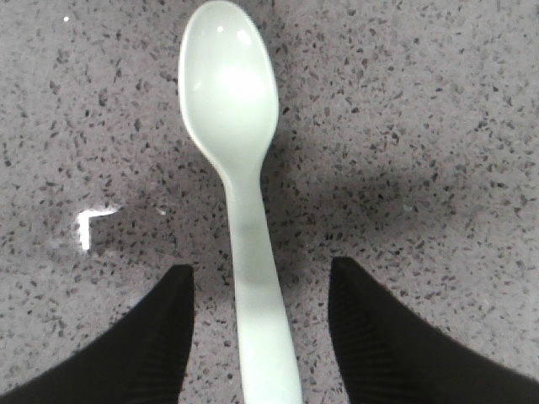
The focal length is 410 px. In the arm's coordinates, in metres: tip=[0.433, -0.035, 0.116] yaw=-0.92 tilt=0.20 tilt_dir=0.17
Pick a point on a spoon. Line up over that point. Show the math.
Spoon: pixel (232, 93)
Where the gripper would land: (252, 256)
Error right in the picture ≈ -0.007 m
Error up in the picture ≈ 0.055 m
Picture right, in the arm's axes = (cos(yaw), sin(yaw)) = (cos(-0.92), sin(-0.92)) = (0.606, -0.796)
Picture up, in the arm's axes = (-sin(yaw), cos(yaw)) = (0.796, 0.606)
Move = error right · picture right + error up · picture up = -0.007 · (0.606, -0.796) + 0.055 · (0.796, 0.606) = (0.040, 0.039) m
Target = tip + move = (0.433, -0.035) + (0.040, 0.039) = (0.473, 0.004) m
Length of the move = √(0.040² + 0.039²) = 0.056 m
Lined up before moving (within 0.02 m)? 0.056 ≥ 0.02, so no
